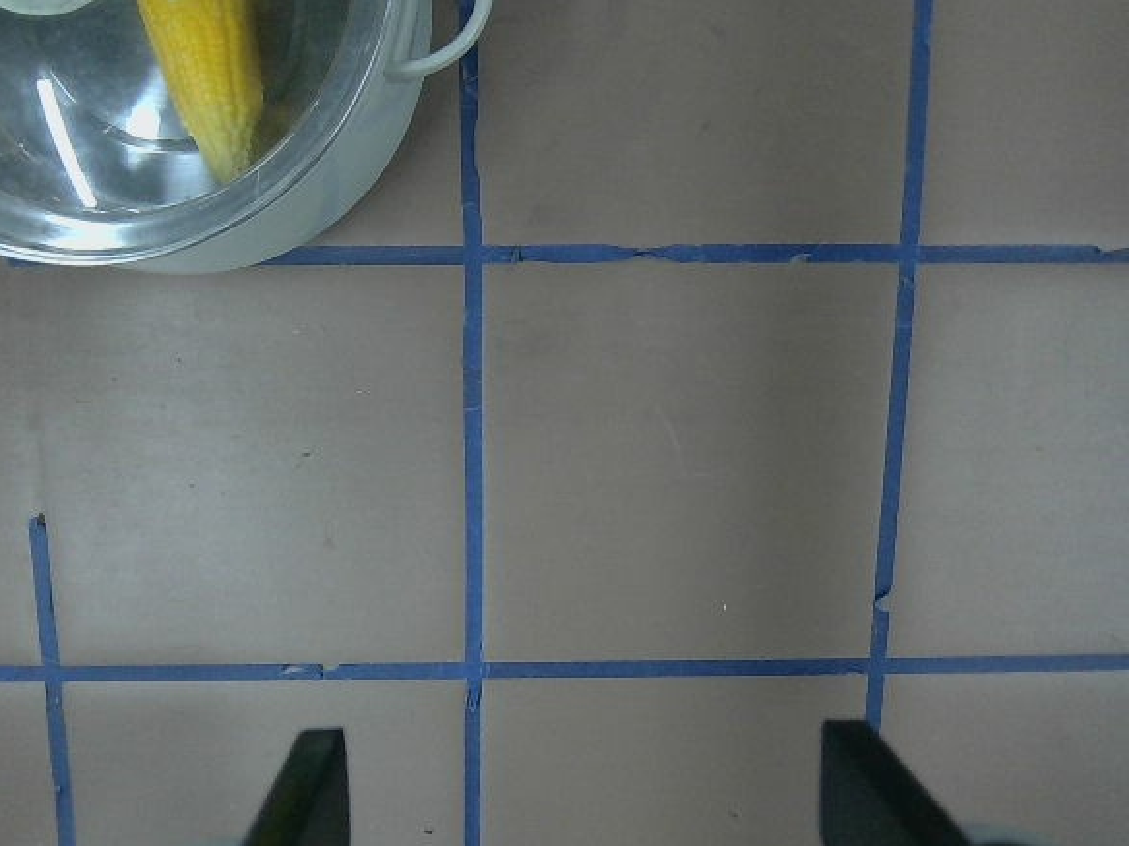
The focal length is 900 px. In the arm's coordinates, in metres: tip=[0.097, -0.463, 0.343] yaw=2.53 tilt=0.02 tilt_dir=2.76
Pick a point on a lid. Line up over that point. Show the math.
Lid: at (30, 115)
Spot straight below the gripper: (526, 466)
Offset right in the image ≈ -0.228 m
Offset up in the image ≈ 0.180 m
Image right, in the arm's axes = (cos(yaw), sin(yaw)) = (cos(2.53), sin(2.53)) = (-0.819, 0.574)
Image up, in the arm's axes = (-sin(yaw), cos(yaw)) = (-0.574, -0.819)
Move = offset right × image right + offset up × image up = -0.228 × (-0.819, 0.574) + 0.180 × (-0.574, -0.819) = (0.083, -0.278) m
New position = tip + move = (0.097, -0.463) + (0.083, -0.278) = (0.180, -0.741) m
Distance to move = √(0.083² + (-0.278)²) = 0.290 m
Lined up before the move (within 0.02 m)? 0.290 ≥ 0.02, so no
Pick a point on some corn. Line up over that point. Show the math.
Corn: at (196, 8)
Spot straight below the gripper: (526, 466)
Offset right in the image ≈ -0.138 m
Offset up in the image ≈ 0.214 m
Image right, in the arm's axes = (cos(yaw), sin(yaw)) = (cos(2.53), sin(2.53)) = (-0.819, 0.574)
Image up, in the arm's axes = (-sin(yaw), cos(yaw)) = (-0.574, -0.819)
Move = offset right × image right + offset up × image up = -0.138 × (-0.819, 0.574) + 0.214 × (-0.574, -0.819) = (-0.010, -0.254) m
New position = tip + move = (0.097, -0.463) + (-0.010, -0.254) = (0.087, -0.717) m
Distance to move = √((-0.010)² + (-0.254)²) = 0.254 m
Lined up before the move (within 0.02 m)? 0.254 ≥ 0.02, so no
